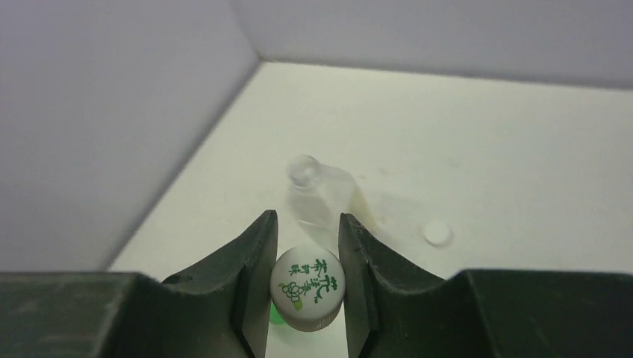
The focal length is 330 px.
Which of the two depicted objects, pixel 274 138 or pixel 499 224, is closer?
pixel 499 224

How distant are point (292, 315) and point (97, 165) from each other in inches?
27.59

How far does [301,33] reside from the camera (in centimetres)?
77.6

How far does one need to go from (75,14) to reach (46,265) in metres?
0.470

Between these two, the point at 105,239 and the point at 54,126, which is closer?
the point at 54,126

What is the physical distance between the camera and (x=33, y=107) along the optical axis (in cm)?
54.4

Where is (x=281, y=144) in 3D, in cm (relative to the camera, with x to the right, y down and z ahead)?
(-7.4, -7.7, 73.0)

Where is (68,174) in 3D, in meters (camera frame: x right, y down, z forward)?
(-0.470, -0.007, 0.613)

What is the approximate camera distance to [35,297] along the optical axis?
32 millimetres

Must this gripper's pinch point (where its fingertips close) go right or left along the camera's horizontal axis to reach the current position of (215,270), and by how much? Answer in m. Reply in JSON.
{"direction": "left", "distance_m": 0.022}

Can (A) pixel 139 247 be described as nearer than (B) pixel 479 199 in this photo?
No

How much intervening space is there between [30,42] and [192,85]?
0.310 m

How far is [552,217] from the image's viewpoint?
458mm

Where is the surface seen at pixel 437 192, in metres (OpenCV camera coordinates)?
(0.205, 0.023, 0.540)

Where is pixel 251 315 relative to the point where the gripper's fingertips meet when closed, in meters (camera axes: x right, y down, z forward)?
(-0.014, 0.019, -0.061)

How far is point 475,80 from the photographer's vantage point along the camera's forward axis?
25.09 inches

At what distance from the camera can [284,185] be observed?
0.663 metres

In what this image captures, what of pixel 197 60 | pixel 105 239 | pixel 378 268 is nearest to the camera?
pixel 378 268

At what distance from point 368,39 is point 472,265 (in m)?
0.498

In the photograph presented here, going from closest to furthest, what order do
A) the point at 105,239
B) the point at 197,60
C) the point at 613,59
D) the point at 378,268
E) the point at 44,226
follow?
the point at 378,268
the point at 613,59
the point at 44,226
the point at 105,239
the point at 197,60

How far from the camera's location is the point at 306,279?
0.362ft

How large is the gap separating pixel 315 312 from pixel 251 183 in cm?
60.6

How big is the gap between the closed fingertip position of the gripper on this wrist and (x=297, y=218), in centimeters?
28.2

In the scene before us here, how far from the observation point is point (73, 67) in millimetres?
578

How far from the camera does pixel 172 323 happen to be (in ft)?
0.153

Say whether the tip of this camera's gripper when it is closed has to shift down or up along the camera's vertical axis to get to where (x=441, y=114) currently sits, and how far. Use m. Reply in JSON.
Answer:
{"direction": "up", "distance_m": 0.141}

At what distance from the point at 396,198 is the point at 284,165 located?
25.0cm
